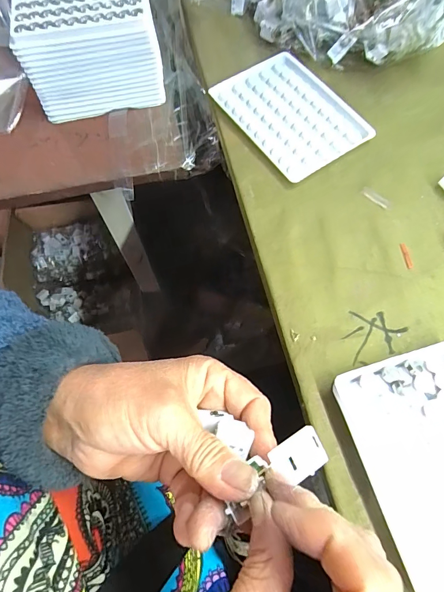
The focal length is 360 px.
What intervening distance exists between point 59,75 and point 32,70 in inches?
0.94

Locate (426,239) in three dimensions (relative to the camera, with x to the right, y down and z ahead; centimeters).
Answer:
(16.2, -4.5, 28.4)

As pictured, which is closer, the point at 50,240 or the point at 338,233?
the point at 338,233

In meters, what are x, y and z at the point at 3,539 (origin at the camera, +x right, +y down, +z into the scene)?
(-0.106, 0.119, 0.175)

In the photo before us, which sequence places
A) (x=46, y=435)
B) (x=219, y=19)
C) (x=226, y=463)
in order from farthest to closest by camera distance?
1. (x=219, y=19)
2. (x=46, y=435)
3. (x=226, y=463)

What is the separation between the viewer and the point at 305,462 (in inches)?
7.17

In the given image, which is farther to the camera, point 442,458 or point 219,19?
point 219,19

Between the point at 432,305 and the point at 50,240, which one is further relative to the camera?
the point at 50,240

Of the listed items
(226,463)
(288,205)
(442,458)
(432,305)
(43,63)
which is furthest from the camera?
(43,63)

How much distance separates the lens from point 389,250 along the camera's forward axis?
0.28 metres

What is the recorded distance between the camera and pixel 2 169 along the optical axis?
367 mm

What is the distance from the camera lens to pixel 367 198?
0.966 ft

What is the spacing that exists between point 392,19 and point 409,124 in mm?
88

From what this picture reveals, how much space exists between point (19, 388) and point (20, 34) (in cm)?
32.1

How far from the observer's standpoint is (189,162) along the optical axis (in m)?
0.37

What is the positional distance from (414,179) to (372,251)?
8.3cm

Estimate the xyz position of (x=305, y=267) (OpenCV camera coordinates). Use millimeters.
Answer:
(64, -22, 275)

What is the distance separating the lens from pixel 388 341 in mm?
256

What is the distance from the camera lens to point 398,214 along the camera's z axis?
29.2cm

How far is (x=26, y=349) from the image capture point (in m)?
0.20

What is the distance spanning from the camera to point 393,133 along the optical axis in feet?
1.05

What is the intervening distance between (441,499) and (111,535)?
218 millimetres

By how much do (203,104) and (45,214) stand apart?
62.5 centimetres
